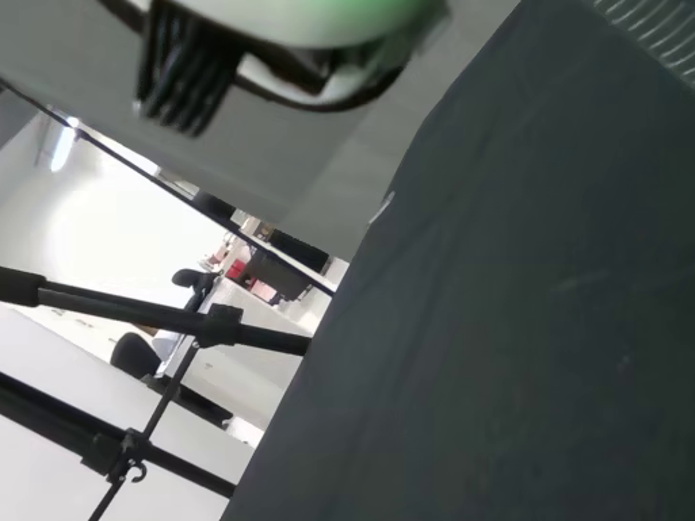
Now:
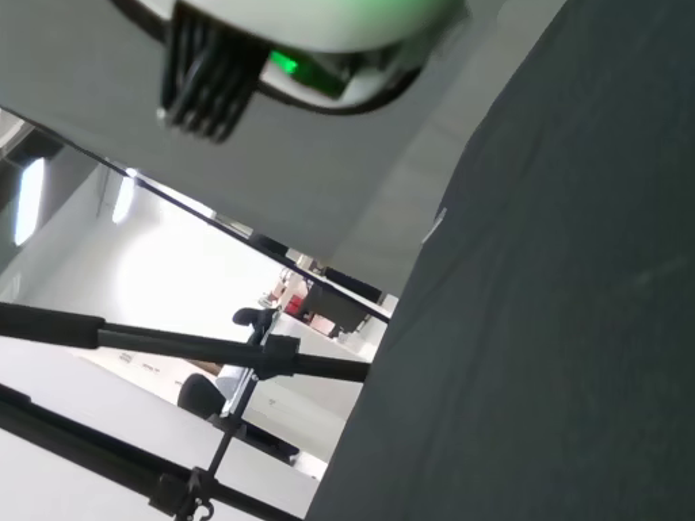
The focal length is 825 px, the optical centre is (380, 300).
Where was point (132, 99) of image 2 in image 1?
[80, 50]
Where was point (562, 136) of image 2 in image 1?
[510, 134]
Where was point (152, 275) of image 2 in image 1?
[90, 229]
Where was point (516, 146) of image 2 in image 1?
[467, 138]
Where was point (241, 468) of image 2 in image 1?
[175, 431]
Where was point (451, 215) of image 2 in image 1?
[398, 200]
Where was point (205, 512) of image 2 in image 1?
[137, 473]
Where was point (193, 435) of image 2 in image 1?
[128, 396]
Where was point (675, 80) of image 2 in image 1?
[616, 96]
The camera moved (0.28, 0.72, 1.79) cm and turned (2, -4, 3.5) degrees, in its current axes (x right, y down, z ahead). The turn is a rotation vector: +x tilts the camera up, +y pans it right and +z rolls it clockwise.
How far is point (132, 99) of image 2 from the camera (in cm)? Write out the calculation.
Match in image 1: (80, 50)
Lens distortion: small
With the camera's turn undone = (80, 50) rotated by (-2, 4, -3.5) degrees = (133, 103)
Parallax in y = 103 − 99 = 4 px, too small to triangulate
Depth ≈ 195.2 cm
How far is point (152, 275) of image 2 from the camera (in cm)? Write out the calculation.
Match in image 1: (90, 229)
Lens distortion: small
With the camera's turn undone = (90, 229) rotated by (-2, 4, -3.5) degrees = (151, 275)
Parallax in x = 151 − 152 = -1 px, too small to triangulate
Depth ≈ 742.2 cm
